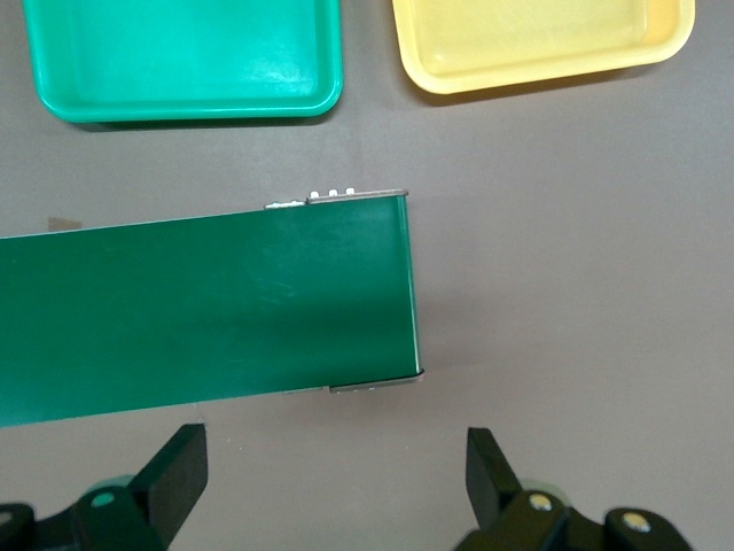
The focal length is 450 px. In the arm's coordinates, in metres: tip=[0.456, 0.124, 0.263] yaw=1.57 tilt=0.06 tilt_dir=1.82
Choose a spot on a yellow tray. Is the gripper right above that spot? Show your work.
Yellow tray: pixel (460, 45)
Where the gripper would land: (339, 326)
Offset right in the image ≈ 0.114 m
Offset up in the image ≈ 0.245 m
Image right, in the arm's axes = (cos(yaw), sin(yaw)) = (cos(1.57), sin(1.57)) = (0.001, 1.000)
Image up, in the arm's axes = (-sin(yaw), cos(yaw)) = (-1.000, 0.001)
Move = offset right × image right + offset up × image up = 0.114 × (0.001, 1.000) + 0.245 × (-1.000, 0.001) = (-0.245, 0.114) m
Target = tip + move = (0.456, 0.124) + (-0.245, 0.114) = (0.211, 0.238) m
Distance to move = √((-0.245)² + 0.114²) = 0.270 m
Lined up (within 0.02 m)? 0.270 ≥ 0.02, so no
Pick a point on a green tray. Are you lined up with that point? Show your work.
Green tray: pixel (110, 60)
Where the gripper would land: (339, 326)
Offset right in the image ≈ -0.197 m
Offset up in the image ≈ 0.229 m
Image right, in the arm's axes = (cos(yaw), sin(yaw)) = (cos(1.57), sin(1.57)) = (0.001, 1.000)
Image up, in the arm's axes = (-sin(yaw), cos(yaw)) = (-1.000, 0.001)
Move = offset right × image right + offset up × image up = -0.197 × (0.001, 1.000) + 0.229 × (-1.000, 0.001) = (-0.229, -0.197) m
Target = tip + move = (0.456, 0.124) + (-0.229, -0.197) = (0.227, -0.073) m
Distance to move = √((-0.229)² + (-0.197)²) = 0.302 m
Lined up (within 0.02 m)? 0.302 ≥ 0.02, so no
